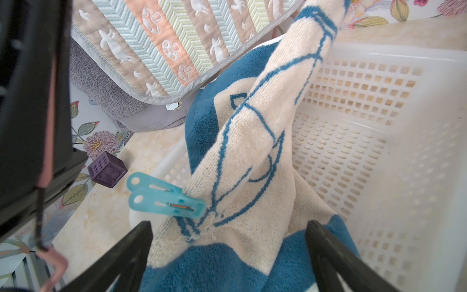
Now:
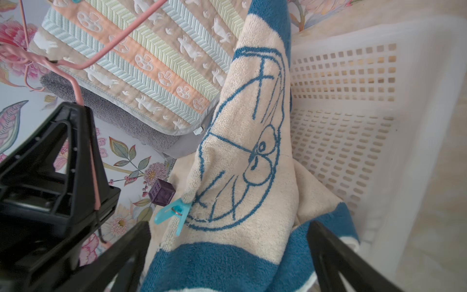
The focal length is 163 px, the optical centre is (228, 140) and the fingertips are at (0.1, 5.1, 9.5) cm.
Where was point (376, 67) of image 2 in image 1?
[390, 88]
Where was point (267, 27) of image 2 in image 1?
out of view
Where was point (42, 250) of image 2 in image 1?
out of view
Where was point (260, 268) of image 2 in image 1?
[248, 277]
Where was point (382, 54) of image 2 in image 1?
[403, 76]
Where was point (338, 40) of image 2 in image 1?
[367, 48]
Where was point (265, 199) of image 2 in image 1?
[260, 198]
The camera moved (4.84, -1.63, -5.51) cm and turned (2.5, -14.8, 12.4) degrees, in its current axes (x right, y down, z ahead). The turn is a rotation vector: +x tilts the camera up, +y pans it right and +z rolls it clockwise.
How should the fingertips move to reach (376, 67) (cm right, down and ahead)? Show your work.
Same point in image 1: (390, 88)
Lens distortion: small
Corrected for the turn = (390, 88) rotated by (-2.5, 14.8, -12.4) degrees = (476, 27)
Parallax in x = 476 - 376 = 100 px
Pixels from centre = 476 - 228 = 248 px
Depth = (focal length * move right - pixels from centre * move ahead) / parallax = (163 * 4.84 - 248 * (-5.51)) / 100 = (788.92 - (-1366.48)) / 100 = 2155.4 / 100 = 21.6 cm
Right of the camera ~ 19.7 cm
Down from the camera ~ -8.9 cm
Offset = (right, down, depth) - fingertips = (19.7, -8.9, 21.6) - (0.1, 5.1, 9.5) = (19.6, -14.0, 12.1) cm
Is that point where the fingertips would close? no
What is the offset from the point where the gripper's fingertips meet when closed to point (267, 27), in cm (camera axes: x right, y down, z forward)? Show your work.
Same point in image 1: out of view, so can't triangulate
Depth by eye ~ 17.5 cm
Right of the camera ~ 4.3 cm
Down from the camera ~ -11.3 cm
Offset = (right, down, depth) - fingertips = (4.3, -11.3, 17.5) - (0.1, 5.1, 9.5) = (4.2, -16.4, 8.0) cm
Is that point where the fingertips would close? no
